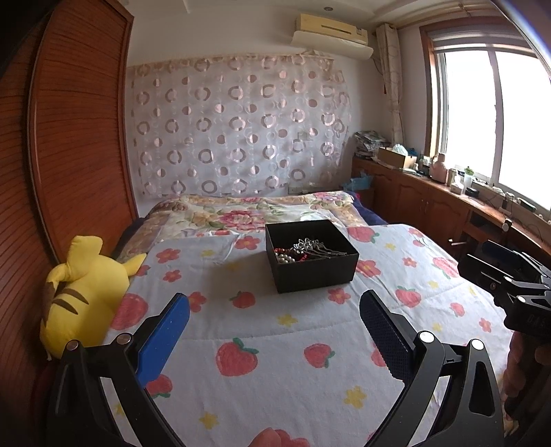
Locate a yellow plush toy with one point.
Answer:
[83,292]

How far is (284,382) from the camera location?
188 millimetres

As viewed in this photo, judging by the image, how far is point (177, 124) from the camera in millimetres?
1718

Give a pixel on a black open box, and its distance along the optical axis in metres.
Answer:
(312, 261), 0.296 metres

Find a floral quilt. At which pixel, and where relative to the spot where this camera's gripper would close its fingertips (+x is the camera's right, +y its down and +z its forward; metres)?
(255,213), offset (-0.120, -0.159, 1.154)

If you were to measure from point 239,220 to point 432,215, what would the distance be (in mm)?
1370

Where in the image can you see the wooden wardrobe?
(69,155)

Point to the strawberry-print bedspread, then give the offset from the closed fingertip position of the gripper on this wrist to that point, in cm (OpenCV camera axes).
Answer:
(276,344), offset (0.1, 10.0, 10.4)

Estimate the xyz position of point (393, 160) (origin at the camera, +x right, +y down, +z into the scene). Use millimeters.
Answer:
(1081, -674, 1636)

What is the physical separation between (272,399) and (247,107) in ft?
7.097

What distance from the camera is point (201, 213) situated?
122.1 centimetres

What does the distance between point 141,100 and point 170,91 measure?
1.087 ft

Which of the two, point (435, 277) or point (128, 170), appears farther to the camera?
point (128, 170)

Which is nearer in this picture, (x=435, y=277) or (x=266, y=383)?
(x=266, y=383)

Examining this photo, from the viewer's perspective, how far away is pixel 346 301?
298 mm

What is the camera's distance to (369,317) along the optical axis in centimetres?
9.6

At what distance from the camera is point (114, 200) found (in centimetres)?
89.8

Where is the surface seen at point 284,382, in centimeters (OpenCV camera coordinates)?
(1.0, 16.1, 18.8)

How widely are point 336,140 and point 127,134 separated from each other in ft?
7.349

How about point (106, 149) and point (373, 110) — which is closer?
point (106, 149)

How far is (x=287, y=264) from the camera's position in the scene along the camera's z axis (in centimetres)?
29.0

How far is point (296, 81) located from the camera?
1.726m
